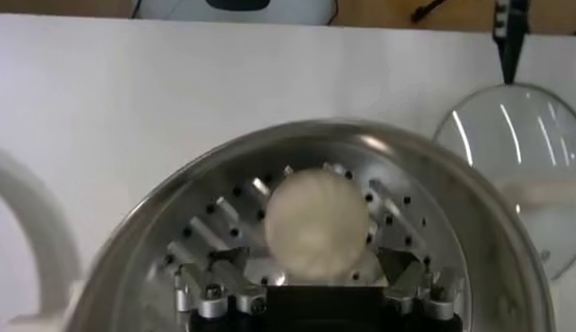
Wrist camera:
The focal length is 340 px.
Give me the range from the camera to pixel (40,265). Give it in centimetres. About 35.2 cm.
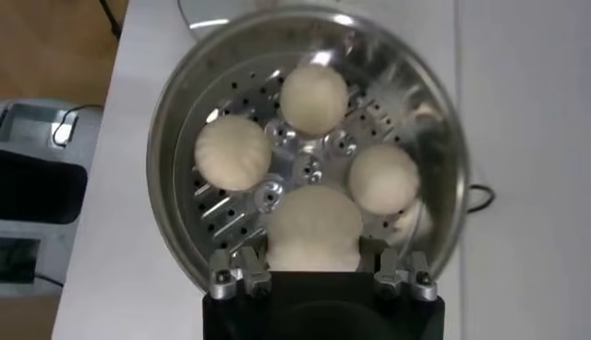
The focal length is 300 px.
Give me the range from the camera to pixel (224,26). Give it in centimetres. About 27.2 cm.
